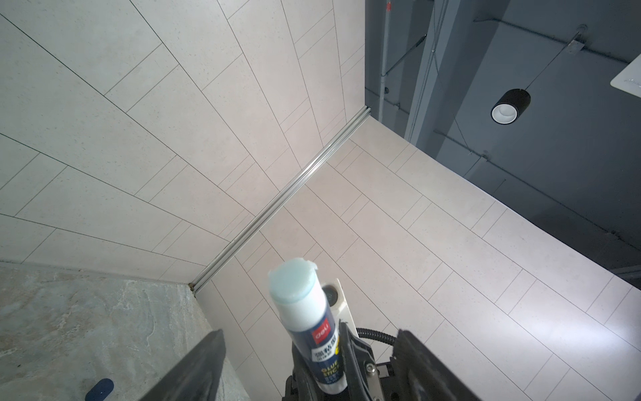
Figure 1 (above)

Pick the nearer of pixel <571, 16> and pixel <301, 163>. Checking pixel <571, 16> against pixel <301, 163>, the one with less depth is pixel <301, 163>.
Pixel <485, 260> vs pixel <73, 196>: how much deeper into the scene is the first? Relative to the camera, pixel <485, 260> is deeper than pixel <73, 196> by 25.3 cm.
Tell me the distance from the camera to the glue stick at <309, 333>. The distance from the camera to the glue stick at <309, 333> comes out to 10.9 cm.
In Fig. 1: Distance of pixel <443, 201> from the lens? The depth of pixel <443, 201> is 77.4 cm.
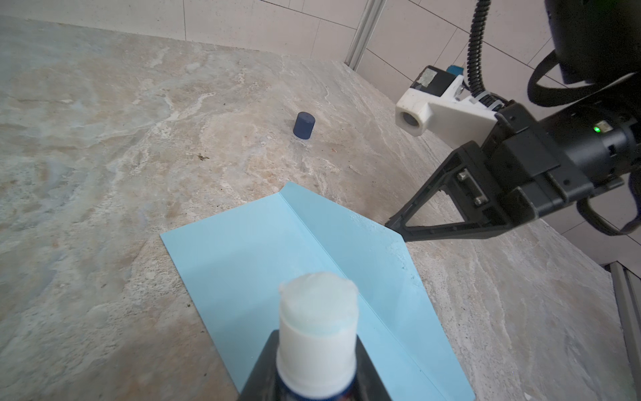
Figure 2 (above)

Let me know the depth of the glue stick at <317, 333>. The range from the camera to the glue stick at <317, 333> is 5.8 cm.
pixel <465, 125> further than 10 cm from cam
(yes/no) yes
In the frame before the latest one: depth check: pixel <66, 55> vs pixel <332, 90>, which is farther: Of the two, pixel <66, 55> and pixel <332, 90>, the farther is pixel <332, 90>.
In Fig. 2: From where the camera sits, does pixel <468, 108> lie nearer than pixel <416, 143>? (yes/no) yes
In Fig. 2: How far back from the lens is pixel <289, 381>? The distance from the camera to pixel <289, 381> comes out to 6.3 cm.
